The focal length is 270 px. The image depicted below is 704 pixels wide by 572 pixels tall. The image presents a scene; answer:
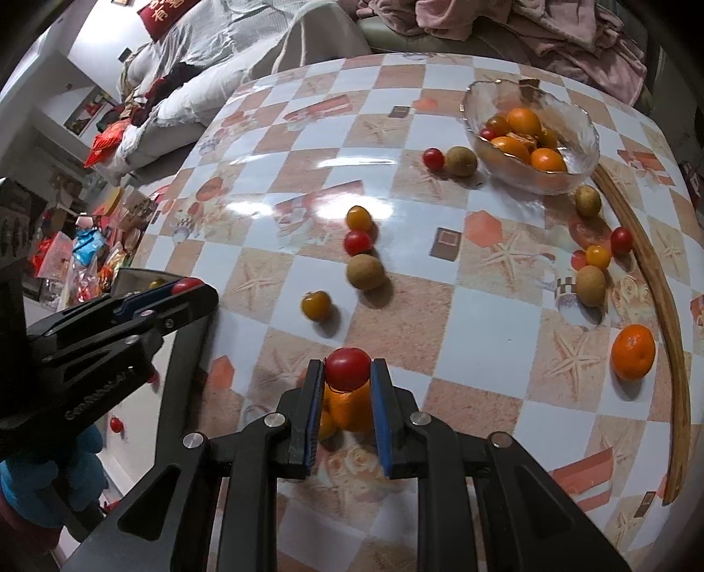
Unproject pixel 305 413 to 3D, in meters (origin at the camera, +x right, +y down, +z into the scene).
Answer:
(-0.013, 0.038, 0.084)

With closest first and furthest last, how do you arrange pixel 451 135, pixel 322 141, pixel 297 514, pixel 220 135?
pixel 297 514, pixel 451 135, pixel 322 141, pixel 220 135

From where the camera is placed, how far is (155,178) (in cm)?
158.4

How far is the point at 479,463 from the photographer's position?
0.06m

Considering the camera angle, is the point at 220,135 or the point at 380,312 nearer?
the point at 380,312

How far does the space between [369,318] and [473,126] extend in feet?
0.60

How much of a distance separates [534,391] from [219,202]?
0.36 meters

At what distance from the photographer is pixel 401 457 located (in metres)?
0.07

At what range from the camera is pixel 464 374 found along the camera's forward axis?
0.16 m

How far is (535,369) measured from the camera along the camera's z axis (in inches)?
5.55

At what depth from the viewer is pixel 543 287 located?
153mm

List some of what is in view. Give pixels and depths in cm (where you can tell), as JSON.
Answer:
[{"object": "orange", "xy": [352, 409], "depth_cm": 14.4}, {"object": "glass bowl", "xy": [581, 145]}, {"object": "curved wooden strip", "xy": [660, 286]}]

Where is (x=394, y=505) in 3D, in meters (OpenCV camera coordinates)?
(0.033, 0.139, 0.143)

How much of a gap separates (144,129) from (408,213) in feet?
6.46

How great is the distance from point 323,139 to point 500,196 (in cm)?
19.5

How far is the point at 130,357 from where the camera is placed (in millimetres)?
77

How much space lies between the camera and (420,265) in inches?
7.40

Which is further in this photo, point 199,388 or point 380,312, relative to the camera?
point 199,388
